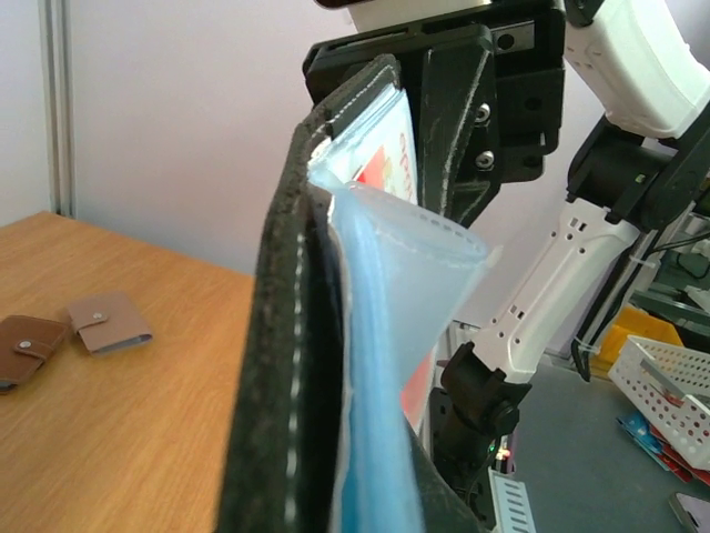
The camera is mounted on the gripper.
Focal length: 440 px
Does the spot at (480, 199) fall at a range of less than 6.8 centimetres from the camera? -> No.
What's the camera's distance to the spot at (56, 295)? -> Roughly 60.9 centimetres.
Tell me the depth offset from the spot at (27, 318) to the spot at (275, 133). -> 18.5 centimetres farther.
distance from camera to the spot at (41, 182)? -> Approximately 77.6 centimetres.
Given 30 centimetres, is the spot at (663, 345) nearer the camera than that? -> No.
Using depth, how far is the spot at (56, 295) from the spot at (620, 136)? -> I'd say 72.0 centimetres.
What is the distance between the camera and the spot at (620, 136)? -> Looks like 40.1 centimetres.
